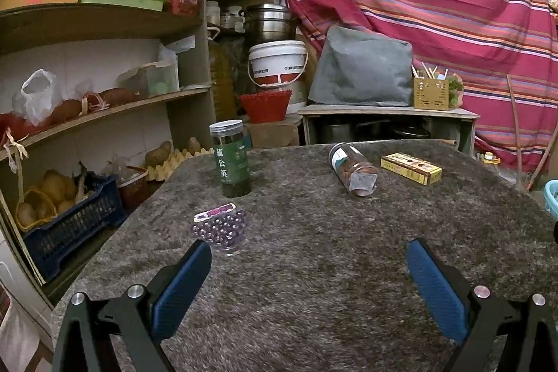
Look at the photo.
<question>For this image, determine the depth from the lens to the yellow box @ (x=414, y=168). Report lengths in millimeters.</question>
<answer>400</answer>
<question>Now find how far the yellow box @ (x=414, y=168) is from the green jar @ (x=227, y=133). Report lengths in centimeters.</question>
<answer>32.9</answer>
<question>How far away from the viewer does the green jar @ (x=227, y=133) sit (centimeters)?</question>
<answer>37.1</answer>
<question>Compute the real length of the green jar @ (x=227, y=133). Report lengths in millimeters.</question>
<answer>133</answer>
